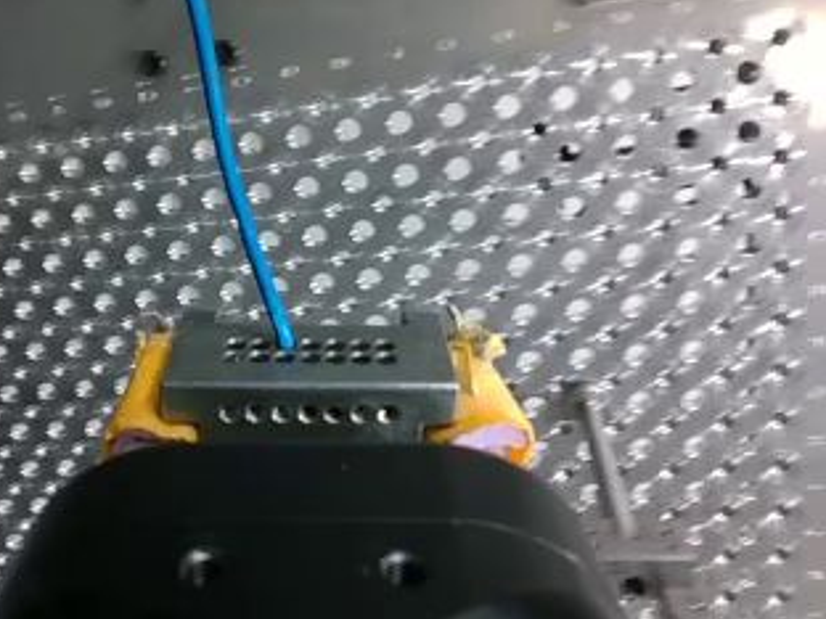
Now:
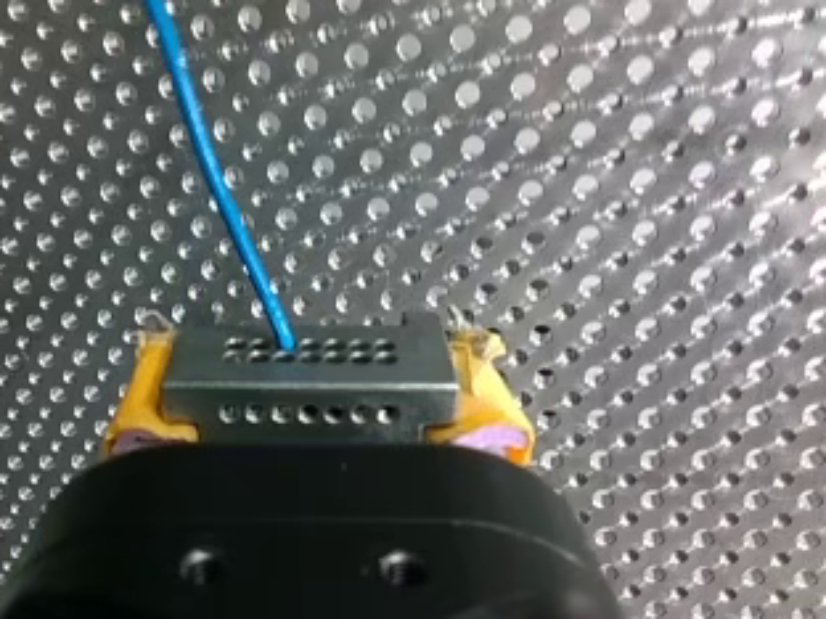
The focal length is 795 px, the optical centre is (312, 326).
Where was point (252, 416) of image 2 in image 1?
moved
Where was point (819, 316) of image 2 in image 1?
hidden
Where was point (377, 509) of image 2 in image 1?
on the gripper
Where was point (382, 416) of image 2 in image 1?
moved
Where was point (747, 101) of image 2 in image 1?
hidden
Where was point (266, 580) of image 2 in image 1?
on the gripper
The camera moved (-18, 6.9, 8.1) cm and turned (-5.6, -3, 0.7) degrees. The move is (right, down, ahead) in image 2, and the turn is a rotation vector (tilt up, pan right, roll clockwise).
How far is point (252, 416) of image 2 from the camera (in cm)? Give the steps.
In image 1: it moved, so can't triangulate
Depth ≈ 11.1 cm
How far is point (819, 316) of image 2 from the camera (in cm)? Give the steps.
In image 1: hidden, so can't triangulate
Depth ≈ 29.7 cm
